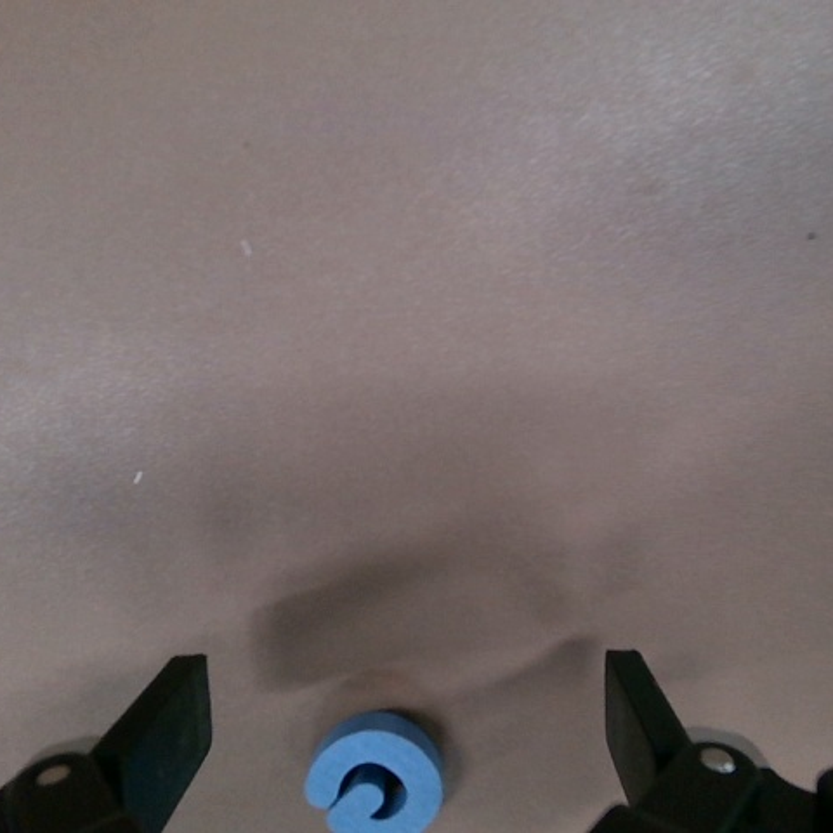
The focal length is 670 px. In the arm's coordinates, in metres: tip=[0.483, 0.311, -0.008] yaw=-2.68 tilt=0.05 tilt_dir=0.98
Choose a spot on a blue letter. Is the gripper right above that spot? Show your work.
Blue letter: pixel (377, 773)
Where the gripper would land: (407, 663)
Offset right in the picture: about -0.007 m
Offset up in the picture: about -0.023 m
Picture right, in the arm's axes = (cos(yaw), sin(yaw)) = (cos(-2.68), sin(-2.68)) = (-0.895, -0.445)
Picture up, in the arm's axes = (-sin(yaw), cos(yaw)) = (0.445, -0.895)
Move = offset right * picture right + offset up * picture up = -0.007 * (-0.895, -0.445) + (-0.023) * (0.445, -0.895) = (-0.004, 0.024) m
New position = tip + move = (0.483, 0.311) + (-0.004, 0.024) = (0.479, 0.335) m
Length of the move = sqrt((-0.004)^2 + 0.024^2) = 0.024 m
Lined up (within 0.02 m)? 0.024 >= 0.02, so no
